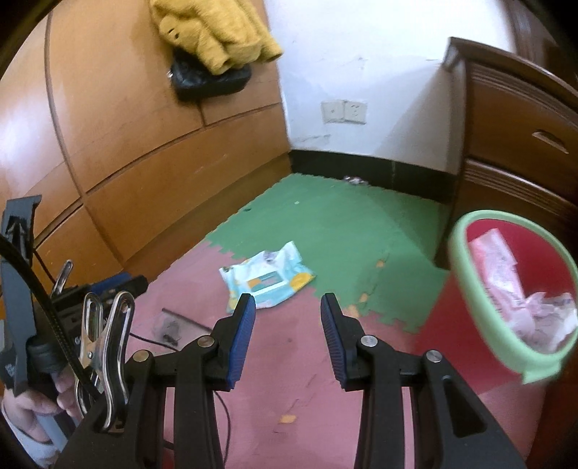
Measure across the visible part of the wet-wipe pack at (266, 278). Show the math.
Real size ≈ 18.3 cm
Edge pixels: (229, 294), (303, 264)
Size in the image = √((303 − 229)² + (294 − 264)²) = 80 px
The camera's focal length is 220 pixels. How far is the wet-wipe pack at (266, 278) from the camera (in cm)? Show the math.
Distance = focal length × real size ÷ size in the image = 220 × 18.3 ÷ 80 = 50.3 cm
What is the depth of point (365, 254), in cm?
56.1
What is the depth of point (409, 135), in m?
0.630
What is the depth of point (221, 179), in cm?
69.8
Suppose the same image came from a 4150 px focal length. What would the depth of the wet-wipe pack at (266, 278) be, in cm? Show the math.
Distance = focal length × real size ÷ size in the image = 4150 × 18.3 ÷ 80 = 949.3 cm
